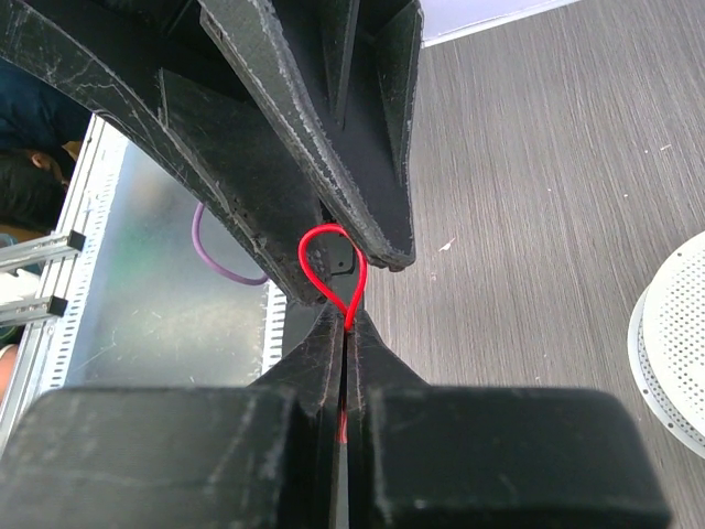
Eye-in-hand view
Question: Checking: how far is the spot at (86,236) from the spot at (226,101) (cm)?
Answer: Around 73.7 centimeters, point to point.

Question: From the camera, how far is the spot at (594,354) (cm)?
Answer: It's 39.6 centimeters away.

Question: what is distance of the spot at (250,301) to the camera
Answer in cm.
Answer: 55.9 centimeters.

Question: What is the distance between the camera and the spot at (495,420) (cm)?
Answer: I'd say 3.3 centimeters.

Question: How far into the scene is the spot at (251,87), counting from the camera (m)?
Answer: I'd estimate 0.097 meters.

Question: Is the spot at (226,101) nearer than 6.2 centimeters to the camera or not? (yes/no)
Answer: no

